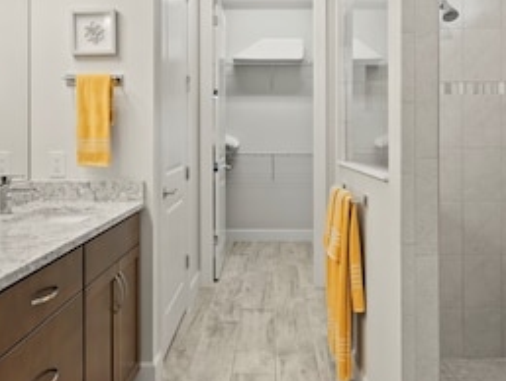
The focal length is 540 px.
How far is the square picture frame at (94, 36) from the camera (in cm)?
247.5
